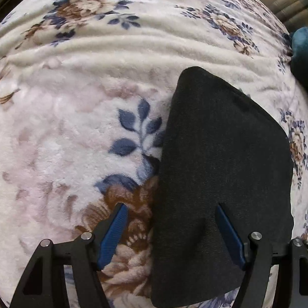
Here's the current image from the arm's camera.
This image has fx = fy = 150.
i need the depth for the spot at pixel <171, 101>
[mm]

about 157 mm

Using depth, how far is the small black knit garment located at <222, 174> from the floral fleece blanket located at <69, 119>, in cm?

about 16.6 cm

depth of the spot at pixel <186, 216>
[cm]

about 12.6 cm

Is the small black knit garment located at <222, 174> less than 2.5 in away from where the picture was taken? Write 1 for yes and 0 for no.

0

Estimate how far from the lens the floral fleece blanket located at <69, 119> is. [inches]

about 5.4 in

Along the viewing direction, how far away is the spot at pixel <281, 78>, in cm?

about 27.2 cm

